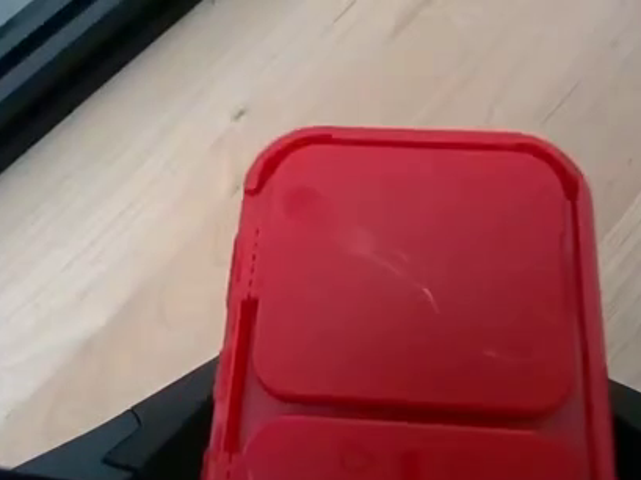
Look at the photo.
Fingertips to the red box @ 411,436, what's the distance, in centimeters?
Looks like 5.3 centimeters.
